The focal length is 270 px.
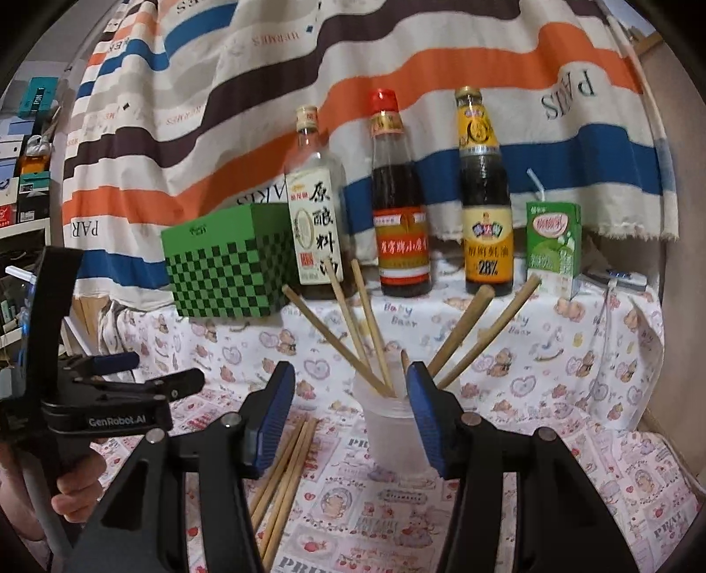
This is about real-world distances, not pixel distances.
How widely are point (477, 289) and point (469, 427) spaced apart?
238 mm

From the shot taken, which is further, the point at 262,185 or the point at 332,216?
the point at 262,185

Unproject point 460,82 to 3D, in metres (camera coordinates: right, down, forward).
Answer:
(0.131, -0.261, 0.229)

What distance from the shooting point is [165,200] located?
1.195ft

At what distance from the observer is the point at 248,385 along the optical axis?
0.37 meters

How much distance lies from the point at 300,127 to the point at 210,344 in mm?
335

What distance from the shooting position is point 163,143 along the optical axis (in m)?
0.36

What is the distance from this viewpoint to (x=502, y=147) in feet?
0.84

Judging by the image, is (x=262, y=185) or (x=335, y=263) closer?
(x=335, y=263)

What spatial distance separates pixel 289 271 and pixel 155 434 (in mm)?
297

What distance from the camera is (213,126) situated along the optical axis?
0.30 m

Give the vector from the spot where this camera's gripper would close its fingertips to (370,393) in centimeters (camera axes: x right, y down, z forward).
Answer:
(1.5, 4.4, 8.6)

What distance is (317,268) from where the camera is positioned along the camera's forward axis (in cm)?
32.6

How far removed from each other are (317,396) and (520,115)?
46.0 cm

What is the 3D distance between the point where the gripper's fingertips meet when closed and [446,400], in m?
0.05

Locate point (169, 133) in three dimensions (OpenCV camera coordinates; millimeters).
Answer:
(-352, -318, 360)

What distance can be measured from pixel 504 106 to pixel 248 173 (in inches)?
15.14

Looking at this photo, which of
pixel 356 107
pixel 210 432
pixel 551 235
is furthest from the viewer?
pixel 356 107

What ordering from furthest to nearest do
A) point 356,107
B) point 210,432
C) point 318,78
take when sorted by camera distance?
point 318,78 > point 356,107 > point 210,432

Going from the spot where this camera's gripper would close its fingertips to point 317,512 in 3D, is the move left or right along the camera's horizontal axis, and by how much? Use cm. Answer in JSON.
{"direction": "left", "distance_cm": 3.2}

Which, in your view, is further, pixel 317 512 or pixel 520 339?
pixel 520 339

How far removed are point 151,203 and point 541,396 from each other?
665 mm

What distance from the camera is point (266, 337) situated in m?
0.34

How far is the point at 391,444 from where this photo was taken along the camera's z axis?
0.705 ft

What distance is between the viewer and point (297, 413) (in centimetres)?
34.1

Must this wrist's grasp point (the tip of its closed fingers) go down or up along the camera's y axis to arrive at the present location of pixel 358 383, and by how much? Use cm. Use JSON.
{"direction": "down", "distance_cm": 4.0}

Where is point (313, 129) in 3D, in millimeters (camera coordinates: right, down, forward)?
(-48, -213, 291)
